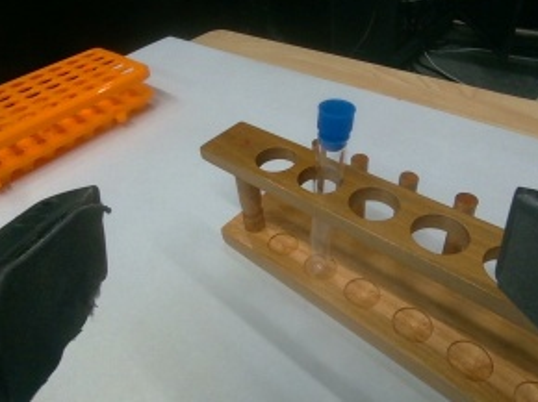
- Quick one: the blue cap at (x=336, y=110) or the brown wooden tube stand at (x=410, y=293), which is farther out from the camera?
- The brown wooden tube stand sits farther back.
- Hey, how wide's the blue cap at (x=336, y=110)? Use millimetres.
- Maybe 14 millimetres.
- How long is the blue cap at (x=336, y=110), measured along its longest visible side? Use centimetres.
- Best guess, 2.2 centimetres.
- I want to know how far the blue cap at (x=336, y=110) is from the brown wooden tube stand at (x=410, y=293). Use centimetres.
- Estimated: 11.8 centimetres.
